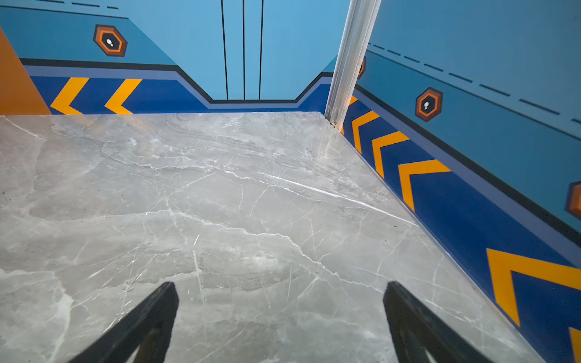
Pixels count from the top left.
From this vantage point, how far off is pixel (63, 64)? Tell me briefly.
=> Depth: 347 millimeters.
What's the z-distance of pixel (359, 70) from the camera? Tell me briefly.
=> It's 454 millimeters away.
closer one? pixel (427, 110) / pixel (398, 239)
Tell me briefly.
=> Pretty sure it's pixel (398, 239).
